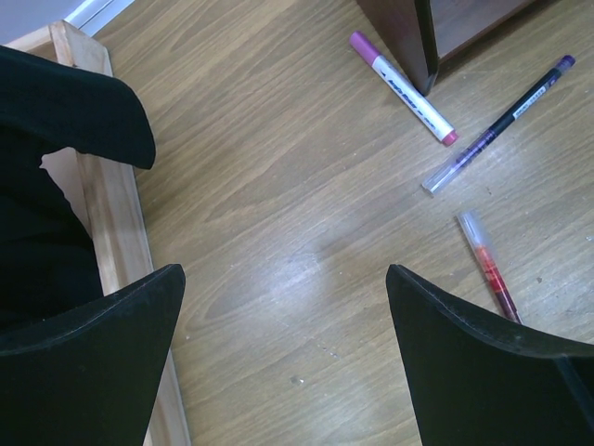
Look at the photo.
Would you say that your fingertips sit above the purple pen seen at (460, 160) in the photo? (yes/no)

No.

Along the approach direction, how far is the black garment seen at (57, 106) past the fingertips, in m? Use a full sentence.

Along the gripper's pointing direction, the black garment seen at (57, 106) lies ahead of the fingertips by 0.086m.

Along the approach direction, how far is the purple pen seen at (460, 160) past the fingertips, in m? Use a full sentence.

Along the gripper's pointing direction, the purple pen seen at (460, 160) lies ahead of the fingertips by 0.140m.

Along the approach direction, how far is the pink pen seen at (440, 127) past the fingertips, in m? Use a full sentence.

Along the gripper's pointing direction, the pink pen seen at (440, 127) lies ahead of the fingertips by 0.162m.

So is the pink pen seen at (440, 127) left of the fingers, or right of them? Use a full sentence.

Relative to the gripper, the pink pen seen at (440, 127) is on the right.

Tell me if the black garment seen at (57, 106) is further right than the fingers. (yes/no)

No

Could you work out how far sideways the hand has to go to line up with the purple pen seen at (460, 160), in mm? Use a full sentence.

The off-center distance of the purple pen seen at (460, 160) from the gripper centerline is 132mm right.

